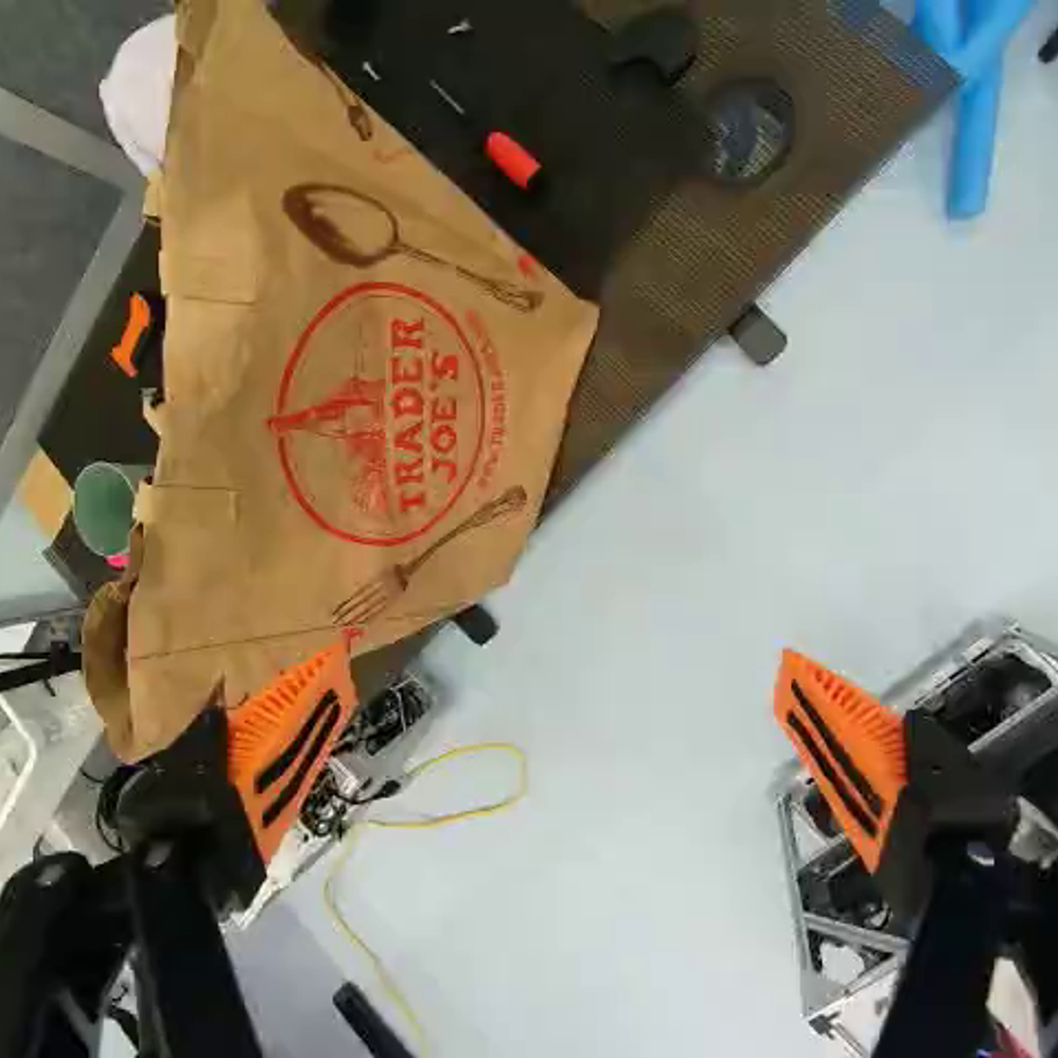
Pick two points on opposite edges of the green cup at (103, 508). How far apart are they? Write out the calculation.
Real span ≈ 8.6 cm
Opposite edges: (92, 549), (116, 464)
Span in the image = sqrt((116 - 92)^2 + (549 - 464)^2) = 88 px
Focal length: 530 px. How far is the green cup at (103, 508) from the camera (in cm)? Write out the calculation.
Depth = focal length * real span / span in the image = 530 * 8.6 / 88 = 51.8 cm
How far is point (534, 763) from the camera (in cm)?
132.9
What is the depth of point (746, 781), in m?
1.172
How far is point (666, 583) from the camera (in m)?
1.177
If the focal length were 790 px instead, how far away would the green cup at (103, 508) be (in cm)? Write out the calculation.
Depth = focal length * real span / span in the image = 790 * 8.6 / 88 = 77.2 cm
